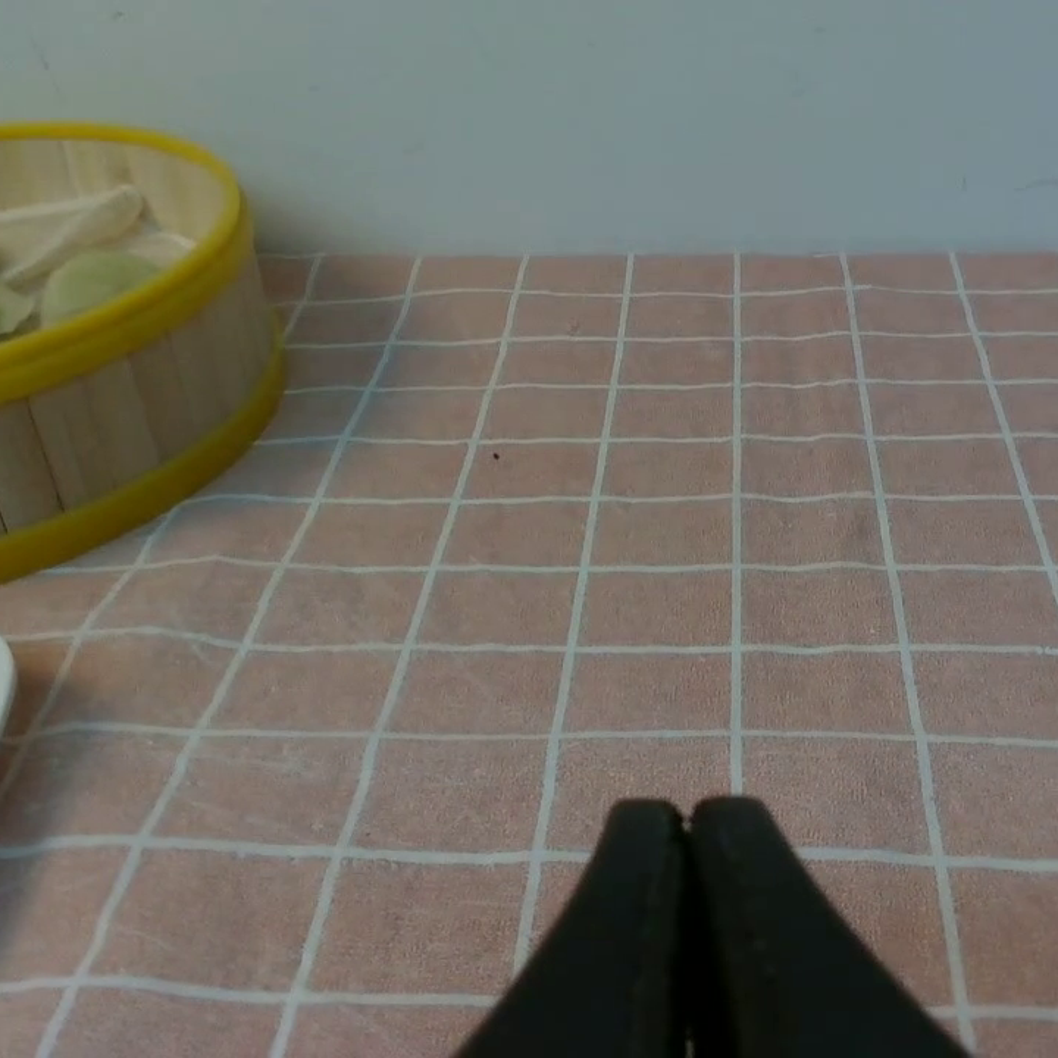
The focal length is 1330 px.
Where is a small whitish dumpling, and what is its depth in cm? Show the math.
Pixel: (94, 266)
Edge pixels: (40, 303), (138, 257)
Size in the image = sqrt((138 - 40)^2 + (303 - 257)^2) = 108 px
Actual size: about 4.1 cm
Distance = focal length * actual size / size in the image = 1330 * 4.1 / 108 = 50.5 cm
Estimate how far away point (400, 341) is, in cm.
55.1
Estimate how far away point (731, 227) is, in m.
0.60
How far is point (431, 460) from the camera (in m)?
0.47
